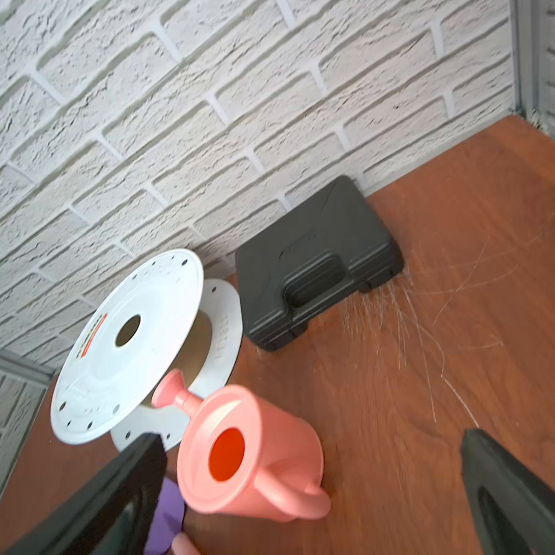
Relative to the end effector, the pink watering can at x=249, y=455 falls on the left.
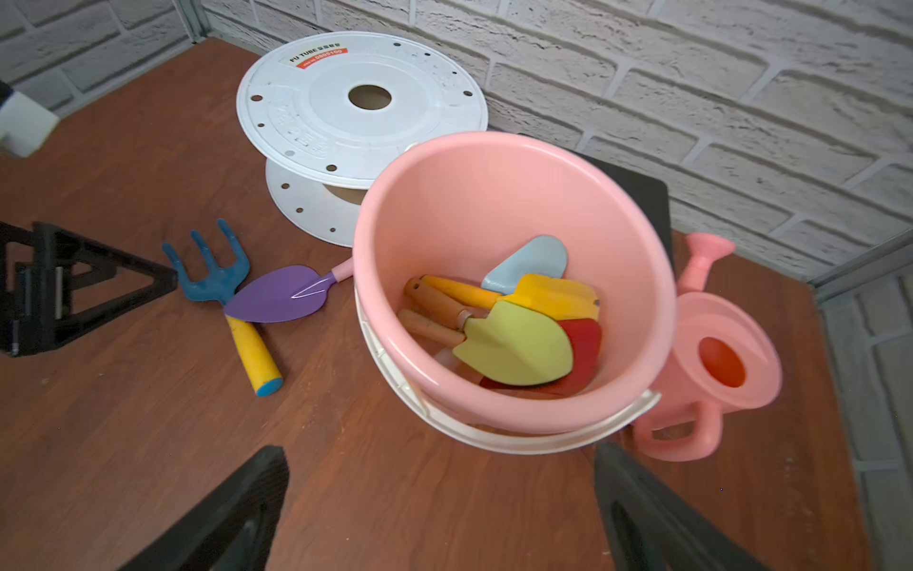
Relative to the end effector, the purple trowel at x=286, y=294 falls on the left.
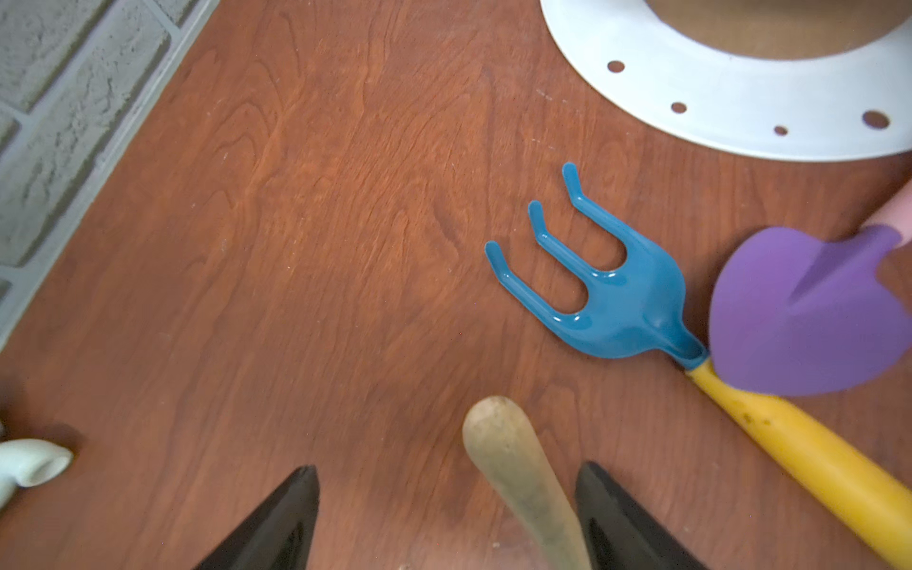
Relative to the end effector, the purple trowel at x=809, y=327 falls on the right.
